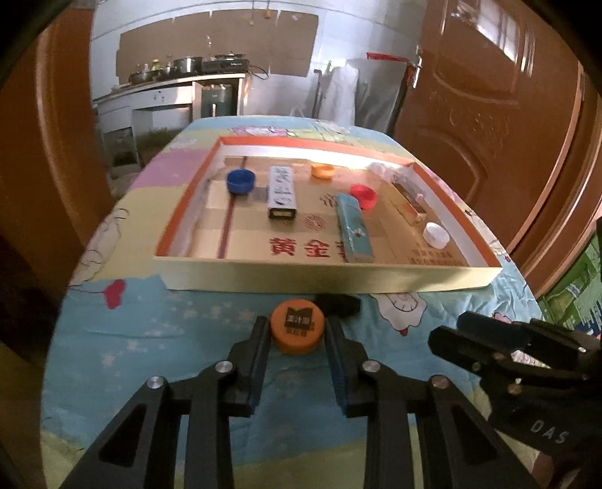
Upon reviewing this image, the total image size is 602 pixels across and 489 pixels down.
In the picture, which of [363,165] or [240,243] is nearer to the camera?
[240,243]

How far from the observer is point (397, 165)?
1.025ft

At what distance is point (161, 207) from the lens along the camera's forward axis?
199 mm

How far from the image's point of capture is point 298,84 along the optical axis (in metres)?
1.553

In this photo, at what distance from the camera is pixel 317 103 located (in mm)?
1612

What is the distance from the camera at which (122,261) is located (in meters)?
0.147

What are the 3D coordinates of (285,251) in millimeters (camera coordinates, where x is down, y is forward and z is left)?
(-9, 180, 10)

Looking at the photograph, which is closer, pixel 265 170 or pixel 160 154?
pixel 265 170

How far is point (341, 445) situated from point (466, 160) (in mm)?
821

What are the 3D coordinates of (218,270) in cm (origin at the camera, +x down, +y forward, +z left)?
(0.4, 12.9, 4.7)

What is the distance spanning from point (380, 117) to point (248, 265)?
4.982 ft

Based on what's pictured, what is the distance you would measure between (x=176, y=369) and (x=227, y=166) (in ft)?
0.813

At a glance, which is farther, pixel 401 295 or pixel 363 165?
pixel 363 165

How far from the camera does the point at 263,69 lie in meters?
1.398

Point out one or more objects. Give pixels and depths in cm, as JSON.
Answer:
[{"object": "kitchen counter", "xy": [169, 88], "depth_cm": 102.7}]

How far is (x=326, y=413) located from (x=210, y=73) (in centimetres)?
169.9

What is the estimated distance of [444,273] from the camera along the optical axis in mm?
153

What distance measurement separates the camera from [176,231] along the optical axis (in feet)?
0.505
